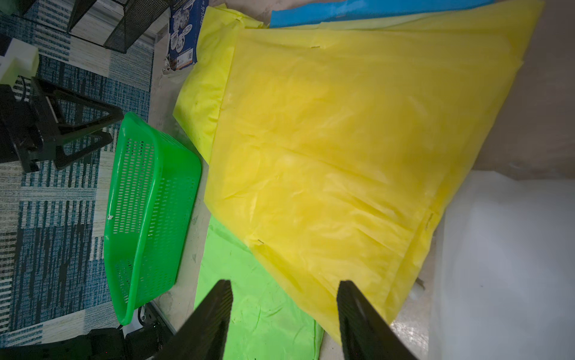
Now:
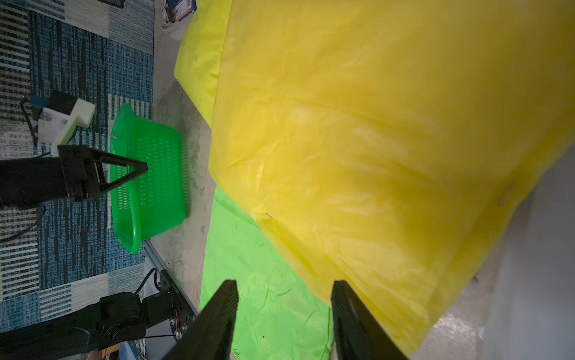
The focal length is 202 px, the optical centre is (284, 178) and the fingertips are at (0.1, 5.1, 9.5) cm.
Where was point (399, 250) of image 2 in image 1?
[363, 265]
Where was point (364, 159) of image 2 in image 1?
[335, 196]
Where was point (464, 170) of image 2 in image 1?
[401, 206]
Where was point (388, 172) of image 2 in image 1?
[352, 206]
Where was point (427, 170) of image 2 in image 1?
[378, 205]
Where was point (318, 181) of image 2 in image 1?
[302, 212]
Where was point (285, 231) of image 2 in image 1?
[275, 255]
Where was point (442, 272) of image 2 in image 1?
[393, 279]
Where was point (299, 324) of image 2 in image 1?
[288, 342]
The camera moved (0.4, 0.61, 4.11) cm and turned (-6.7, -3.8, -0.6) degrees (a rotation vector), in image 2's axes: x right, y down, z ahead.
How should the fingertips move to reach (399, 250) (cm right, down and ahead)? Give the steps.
Same point in image 1: (363, 265)
Lens distortion: small
Without the rotation = (363, 265) rotated by (6.7, 3.8, 0.6) degrees = (374, 241)
Parallax in x = 374 - 399 = -25 px
Pixels from centre = 374 - 284 = 90 px
Depth = (focal length × move right - pixels from centre × move ahead) / parallax = (202 × 0.4 - 90 × 4.11) / (-25) = (80.8 - 369.9) / (-25) = -289.1 / (-25) = 11.6 cm
Right of the camera ≈ 6.6 cm
Down from the camera ≈ 3.9 cm
Offset = (right, down, depth) - fingertips = (6.6, 3.9, 11.6) - (0.1, 5.1, 9.5) = (6.5, -1.2, 2.1) cm
Between the fingers? no
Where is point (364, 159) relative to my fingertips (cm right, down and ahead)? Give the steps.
Same point in image 1: (335, 196)
Lens distortion: small
Without the rotation = (335, 196) rotated by (6.7, 3.8, 0.6) degrees = (349, 173)
Parallax in x = 349 - 364 = -15 px
Pixels from centre = 349 - 284 = 65 px
Depth = (focal length × move right - pixels from centre × move ahead) / parallax = (202 × 0.4 - 65 × 4.11) / (-15) = (80.8 - 267.15) / (-15) = -186.35 / (-15) = 12.4 cm
Right of the camera = (x - centre x) × depth / focal length = (364 - 284) × 12.4 / 202 = 4.9 cm
Down from the camera = (y - centre y) × depth / focal length = (159 - 178) × 12.4 / 202 = -1.2 cm
Offset = (right, down, depth) - fingertips = (4.9, -1.2, 12.4) - (0.1, 5.1, 9.5) = (4.8, -6.3, 2.9) cm
Between the fingers? no
